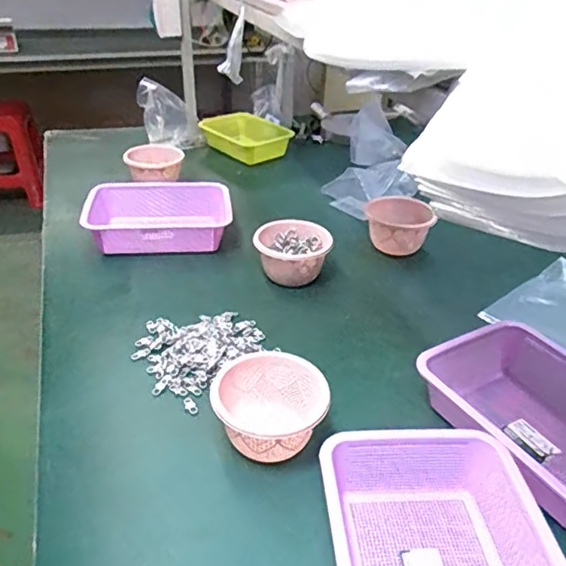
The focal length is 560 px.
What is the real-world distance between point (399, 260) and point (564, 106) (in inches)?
24.62

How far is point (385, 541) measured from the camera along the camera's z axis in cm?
61.6

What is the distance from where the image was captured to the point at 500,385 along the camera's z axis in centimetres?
81.8

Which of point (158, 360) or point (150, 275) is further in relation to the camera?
point (150, 275)

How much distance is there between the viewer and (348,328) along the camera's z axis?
3.112ft

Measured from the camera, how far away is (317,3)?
875 millimetres

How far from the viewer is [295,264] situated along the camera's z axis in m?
1.00

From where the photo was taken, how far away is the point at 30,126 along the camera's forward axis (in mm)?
2166

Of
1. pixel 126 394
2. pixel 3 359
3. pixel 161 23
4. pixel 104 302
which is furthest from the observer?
pixel 3 359

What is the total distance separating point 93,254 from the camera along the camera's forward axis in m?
1.07

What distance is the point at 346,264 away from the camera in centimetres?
110.9

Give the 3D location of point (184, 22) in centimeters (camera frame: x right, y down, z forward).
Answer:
(-27.4, -72.2, 153.8)

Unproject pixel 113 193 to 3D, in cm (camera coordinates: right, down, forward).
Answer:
(-34.1, -17.9, 111.6)

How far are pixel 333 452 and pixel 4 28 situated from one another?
1797mm

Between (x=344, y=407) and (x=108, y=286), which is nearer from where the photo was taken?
(x=344, y=407)

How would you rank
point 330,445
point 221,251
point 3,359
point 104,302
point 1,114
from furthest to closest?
point 1,114 → point 3,359 → point 221,251 → point 104,302 → point 330,445

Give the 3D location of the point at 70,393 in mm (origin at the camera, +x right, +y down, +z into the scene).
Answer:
(-302, 157, 789)

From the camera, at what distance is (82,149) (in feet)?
4.72

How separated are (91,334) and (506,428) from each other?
63.5 cm

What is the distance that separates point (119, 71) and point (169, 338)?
1308 mm

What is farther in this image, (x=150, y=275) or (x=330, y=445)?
(x=150, y=275)

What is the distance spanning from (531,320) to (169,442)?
651 millimetres

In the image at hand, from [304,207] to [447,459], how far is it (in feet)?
2.37
